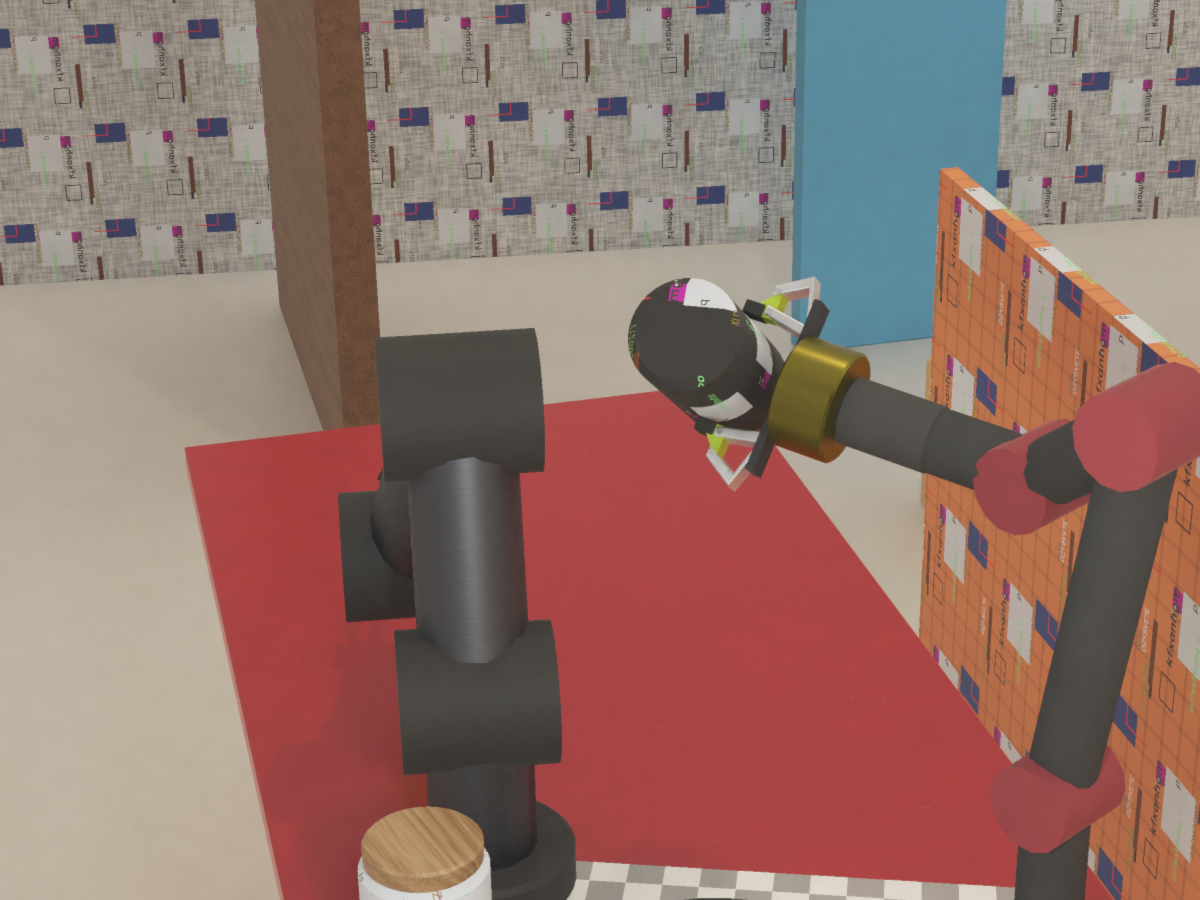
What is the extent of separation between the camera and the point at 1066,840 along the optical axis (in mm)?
1508

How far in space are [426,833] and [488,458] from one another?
24.8 cm

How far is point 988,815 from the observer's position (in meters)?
1.77

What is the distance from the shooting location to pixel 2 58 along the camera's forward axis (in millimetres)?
4292

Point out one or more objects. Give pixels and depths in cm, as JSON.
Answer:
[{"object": "jar", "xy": [424, 857], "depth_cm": 151.7}]

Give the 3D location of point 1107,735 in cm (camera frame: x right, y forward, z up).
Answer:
(31.3, 148.6, -17.6)

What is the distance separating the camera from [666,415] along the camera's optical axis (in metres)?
2.42

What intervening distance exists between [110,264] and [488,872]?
3121 millimetres

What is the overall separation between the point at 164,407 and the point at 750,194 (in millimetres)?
1241

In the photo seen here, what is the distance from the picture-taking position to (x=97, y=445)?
3.83m

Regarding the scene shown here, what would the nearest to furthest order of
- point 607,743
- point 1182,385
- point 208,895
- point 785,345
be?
point 1182,385
point 607,743
point 208,895
point 785,345

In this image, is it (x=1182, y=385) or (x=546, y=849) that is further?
(x=546, y=849)

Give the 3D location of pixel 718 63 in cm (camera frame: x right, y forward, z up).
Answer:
(21.9, 444.7, 71.4)

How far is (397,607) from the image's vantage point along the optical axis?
178.4 centimetres

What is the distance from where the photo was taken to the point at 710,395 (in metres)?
1.58

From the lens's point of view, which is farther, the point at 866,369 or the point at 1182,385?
the point at 866,369

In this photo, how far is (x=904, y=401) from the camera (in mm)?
1569

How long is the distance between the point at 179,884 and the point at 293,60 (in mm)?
1387
